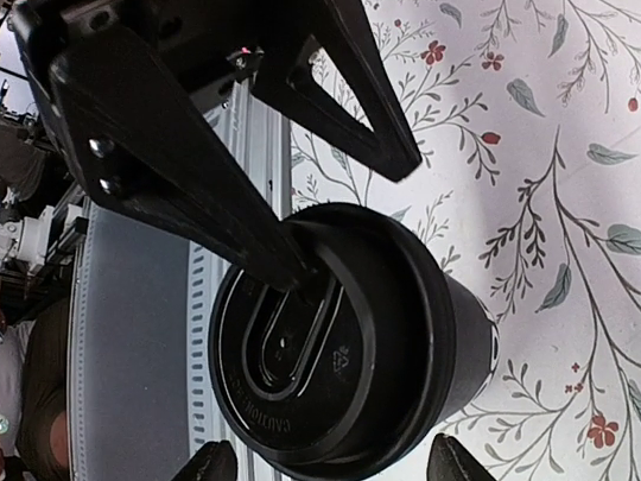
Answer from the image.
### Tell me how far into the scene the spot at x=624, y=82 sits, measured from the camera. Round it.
The spot at x=624, y=82 sits about 0.16 m away.

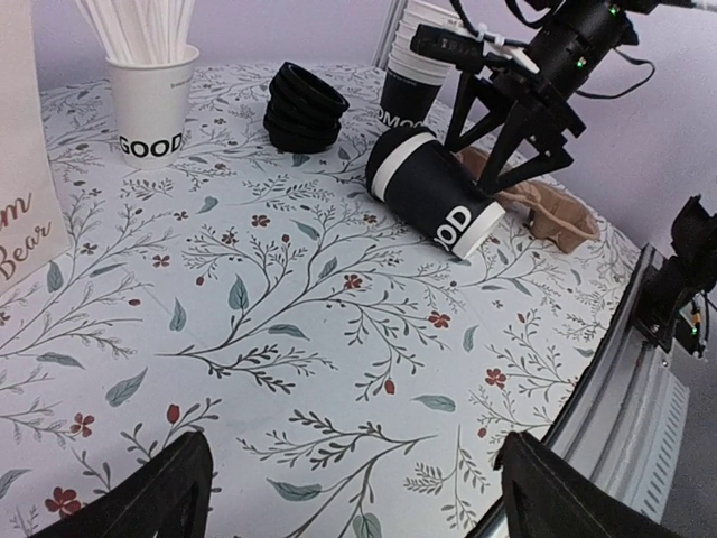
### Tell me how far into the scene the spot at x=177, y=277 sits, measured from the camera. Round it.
The spot at x=177, y=277 sits about 0.25 m away.

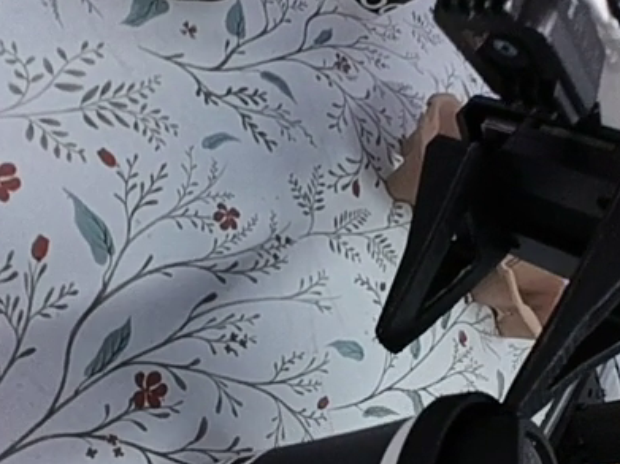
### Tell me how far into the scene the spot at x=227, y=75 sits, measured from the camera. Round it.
The spot at x=227, y=75 sits about 0.27 m away.

